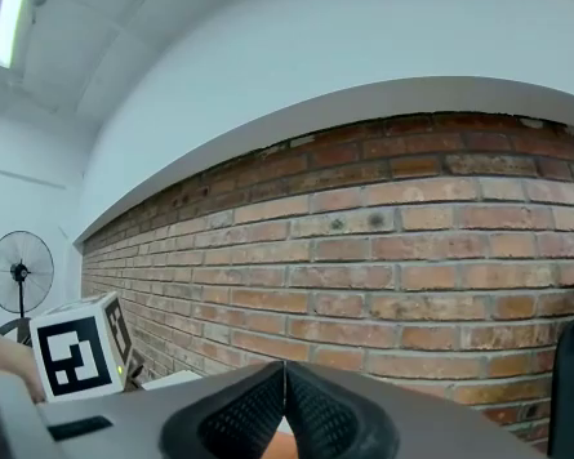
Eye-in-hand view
range to the spot at (x=413, y=276): 32.5 centimeters
range to the spot at (x=337, y=129): 47.5 centimeters
range to the spot at (x=383, y=293): 34.2 centimeters
range to the spot at (x=250, y=129): 44.6 centimeters
range to the spot at (x=195, y=316): 55.5 centimeters
